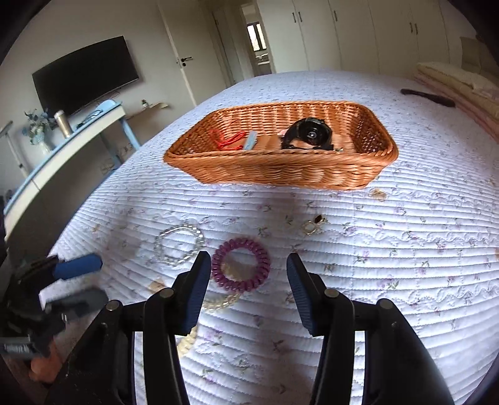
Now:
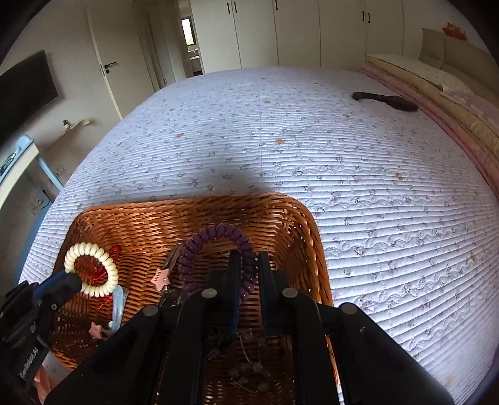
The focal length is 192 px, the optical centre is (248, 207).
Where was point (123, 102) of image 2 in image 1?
[197, 92]
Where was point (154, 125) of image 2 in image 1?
[250, 96]
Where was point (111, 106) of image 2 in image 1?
[187, 95]
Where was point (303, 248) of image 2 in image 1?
[366, 117]
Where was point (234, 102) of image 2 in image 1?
[312, 87]
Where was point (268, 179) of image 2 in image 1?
hidden
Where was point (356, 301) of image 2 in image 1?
[402, 164]
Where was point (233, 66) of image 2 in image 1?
[302, 69]
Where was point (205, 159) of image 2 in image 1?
hidden
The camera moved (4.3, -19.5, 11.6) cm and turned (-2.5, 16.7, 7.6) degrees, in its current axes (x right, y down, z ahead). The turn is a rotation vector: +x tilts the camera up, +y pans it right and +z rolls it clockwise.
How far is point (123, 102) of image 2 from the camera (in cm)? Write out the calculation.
Match in image 1: (197, 92)
Lens distortion: too large to triangulate
Estimated depth ~ 160.5 cm
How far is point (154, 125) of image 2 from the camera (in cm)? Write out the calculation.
Match in image 1: (250, 96)
Lens distortion: too large to triangulate
Estimated depth ~ 47.9 cm
